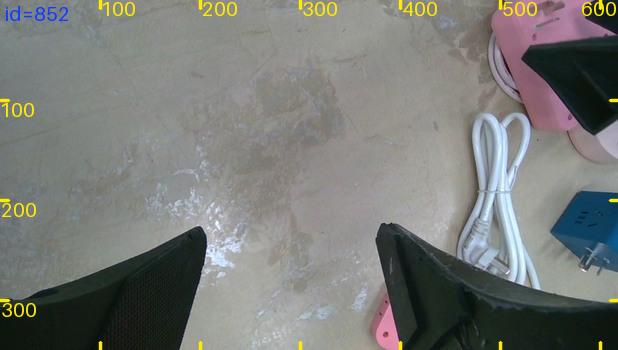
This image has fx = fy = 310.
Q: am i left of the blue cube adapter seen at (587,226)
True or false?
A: True.
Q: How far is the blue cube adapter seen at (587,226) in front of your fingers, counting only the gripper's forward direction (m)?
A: 0.090 m.
